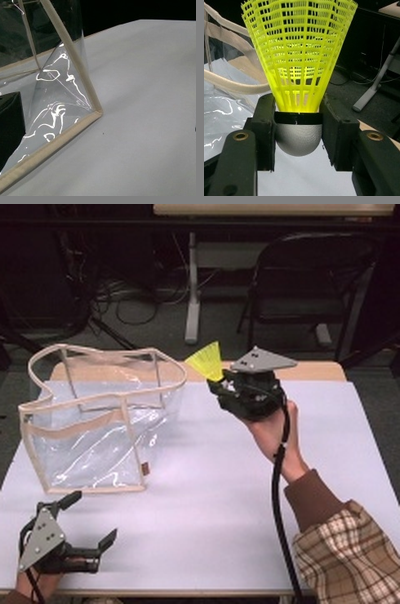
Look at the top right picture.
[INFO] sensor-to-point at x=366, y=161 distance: 65 mm
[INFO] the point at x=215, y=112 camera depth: 377 mm
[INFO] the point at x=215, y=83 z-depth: 156 mm
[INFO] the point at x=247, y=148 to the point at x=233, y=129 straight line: 320 mm
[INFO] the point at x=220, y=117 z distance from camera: 369 mm
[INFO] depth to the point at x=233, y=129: 353 mm
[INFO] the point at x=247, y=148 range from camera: 61 mm
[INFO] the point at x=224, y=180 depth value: 46 mm
